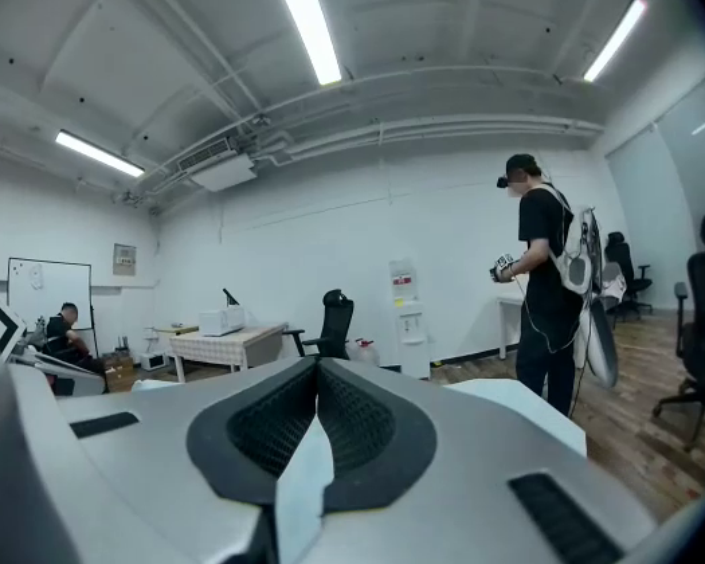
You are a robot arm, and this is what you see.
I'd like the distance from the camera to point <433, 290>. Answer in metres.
approx. 2.340 metres
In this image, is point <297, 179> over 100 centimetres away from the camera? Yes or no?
yes
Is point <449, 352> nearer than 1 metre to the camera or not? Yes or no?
no
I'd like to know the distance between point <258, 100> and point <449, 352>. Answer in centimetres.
approx. 389.3 centimetres
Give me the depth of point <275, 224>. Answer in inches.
approx. 101.4 inches
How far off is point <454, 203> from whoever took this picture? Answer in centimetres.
approx. 231.8 centimetres
